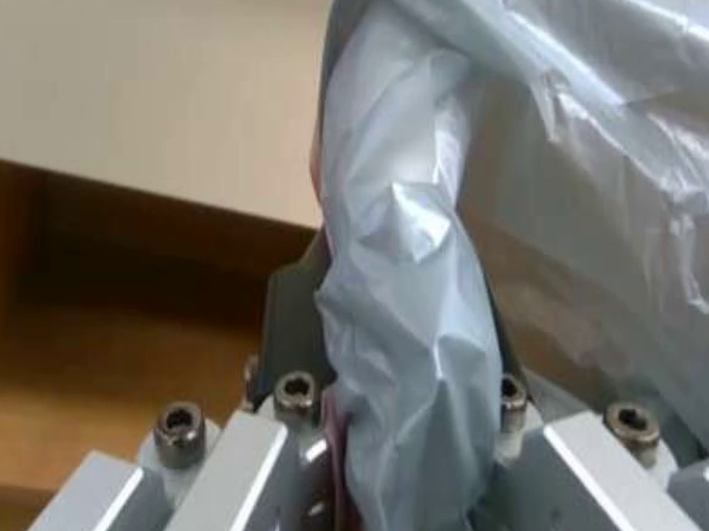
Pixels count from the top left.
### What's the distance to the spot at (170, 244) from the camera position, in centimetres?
68.8 centimetres

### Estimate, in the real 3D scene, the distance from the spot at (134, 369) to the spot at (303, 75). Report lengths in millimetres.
307 millimetres

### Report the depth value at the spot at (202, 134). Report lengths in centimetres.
35.7 centimetres

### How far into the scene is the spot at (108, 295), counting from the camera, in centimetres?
60.5 centimetres

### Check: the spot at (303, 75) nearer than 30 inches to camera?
yes

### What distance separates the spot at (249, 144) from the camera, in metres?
0.366 metres

